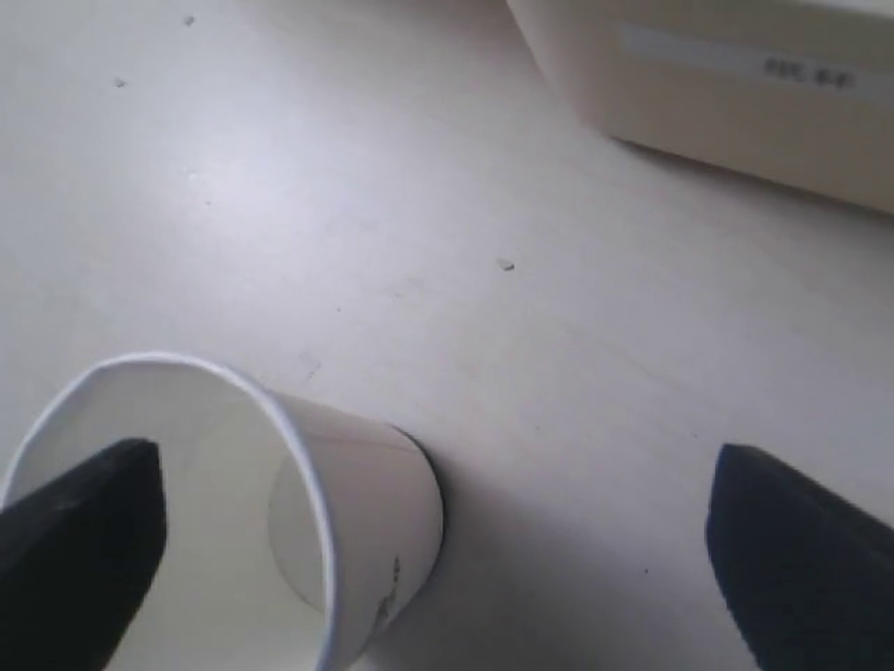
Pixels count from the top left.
the paper cup alignment move from the gripper axis	5.2 centimetres to the left, then 6.3 centimetres down.
fingers to the paper cup forward along the approach axis	4.3 centimetres.
